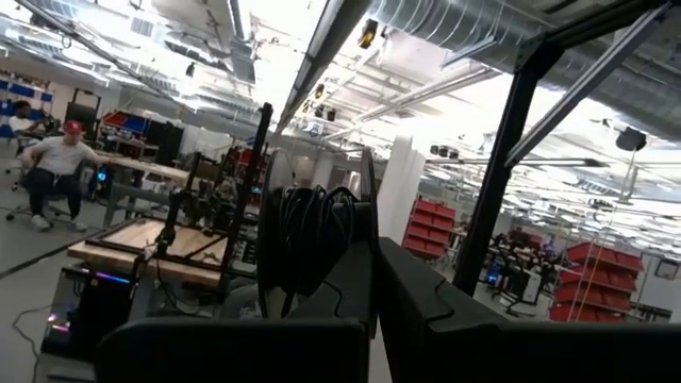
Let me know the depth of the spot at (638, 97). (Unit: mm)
Close to 2772 mm.
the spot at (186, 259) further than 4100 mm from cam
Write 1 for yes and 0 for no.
0
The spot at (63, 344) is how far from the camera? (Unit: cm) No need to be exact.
Estimated at 202 cm.
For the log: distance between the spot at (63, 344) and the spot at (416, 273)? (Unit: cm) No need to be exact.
About 270 cm, straight-line.
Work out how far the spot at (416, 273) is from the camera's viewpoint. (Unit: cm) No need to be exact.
Roughly 8 cm from the viewpoint.
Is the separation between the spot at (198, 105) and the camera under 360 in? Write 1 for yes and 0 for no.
1
